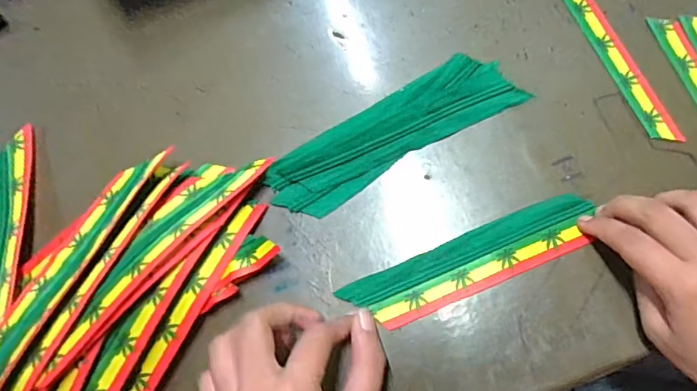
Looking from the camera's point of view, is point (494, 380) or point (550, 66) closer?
point (494, 380)

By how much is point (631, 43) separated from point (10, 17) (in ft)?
1.544

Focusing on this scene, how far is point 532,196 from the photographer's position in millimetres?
319

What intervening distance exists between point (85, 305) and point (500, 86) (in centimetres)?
29.7

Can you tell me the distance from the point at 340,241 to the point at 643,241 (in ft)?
0.616

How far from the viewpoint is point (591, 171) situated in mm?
317

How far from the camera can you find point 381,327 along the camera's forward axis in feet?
1.026

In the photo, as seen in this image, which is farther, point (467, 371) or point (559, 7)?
point (559, 7)

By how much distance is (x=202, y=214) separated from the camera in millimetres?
333

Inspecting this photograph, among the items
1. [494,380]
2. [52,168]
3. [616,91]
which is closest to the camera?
[494,380]

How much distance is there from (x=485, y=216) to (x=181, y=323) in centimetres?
20.2

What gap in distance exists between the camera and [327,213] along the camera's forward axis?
1.130 ft

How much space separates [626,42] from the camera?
1.103 feet

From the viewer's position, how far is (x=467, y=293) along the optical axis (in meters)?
0.310

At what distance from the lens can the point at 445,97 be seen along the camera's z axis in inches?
13.33

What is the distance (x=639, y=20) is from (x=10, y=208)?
0.463m

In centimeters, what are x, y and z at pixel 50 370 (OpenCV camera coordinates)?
(-16.3, 9.8, 30.4)

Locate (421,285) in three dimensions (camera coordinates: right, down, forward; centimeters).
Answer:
(4.9, 5.8, 31.7)

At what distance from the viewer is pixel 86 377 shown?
31.1 cm

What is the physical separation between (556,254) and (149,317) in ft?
0.839

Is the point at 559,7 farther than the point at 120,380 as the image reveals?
Yes

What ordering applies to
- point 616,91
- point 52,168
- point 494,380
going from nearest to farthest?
1. point 494,380
2. point 616,91
3. point 52,168

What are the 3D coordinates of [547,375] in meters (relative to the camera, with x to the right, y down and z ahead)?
(0.123, 0.111, 0.288)
